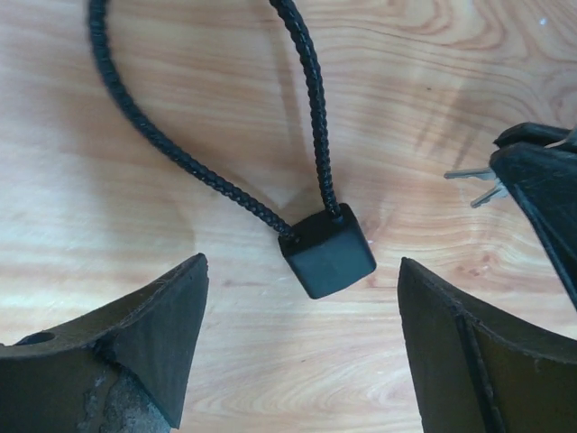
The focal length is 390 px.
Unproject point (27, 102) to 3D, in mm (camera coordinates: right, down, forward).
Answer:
(-76, -33, 117)

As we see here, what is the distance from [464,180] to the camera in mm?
189

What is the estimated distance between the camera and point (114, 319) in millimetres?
88

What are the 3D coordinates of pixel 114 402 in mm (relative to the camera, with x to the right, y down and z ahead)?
(-34, 37, 77)

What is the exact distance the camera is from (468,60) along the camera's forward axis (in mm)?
157

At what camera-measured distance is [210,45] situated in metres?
0.125

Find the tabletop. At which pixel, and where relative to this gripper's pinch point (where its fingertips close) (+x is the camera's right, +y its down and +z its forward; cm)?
(25, 135), offset (-8.5, -4.3, -2.8)

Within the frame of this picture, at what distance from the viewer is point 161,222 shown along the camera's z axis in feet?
0.490

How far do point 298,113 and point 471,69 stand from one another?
0.077m

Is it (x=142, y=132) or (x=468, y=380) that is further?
(x=142, y=132)

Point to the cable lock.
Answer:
[326,252]

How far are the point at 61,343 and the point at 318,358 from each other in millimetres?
171

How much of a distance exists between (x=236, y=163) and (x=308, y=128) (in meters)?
0.030

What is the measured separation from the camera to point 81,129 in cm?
12.5

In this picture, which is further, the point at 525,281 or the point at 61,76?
the point at 525,281

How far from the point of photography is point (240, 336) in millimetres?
192

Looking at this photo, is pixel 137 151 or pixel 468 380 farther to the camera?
pixel 137 151

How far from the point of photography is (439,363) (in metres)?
0.101

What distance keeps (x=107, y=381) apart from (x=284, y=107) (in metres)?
0.103
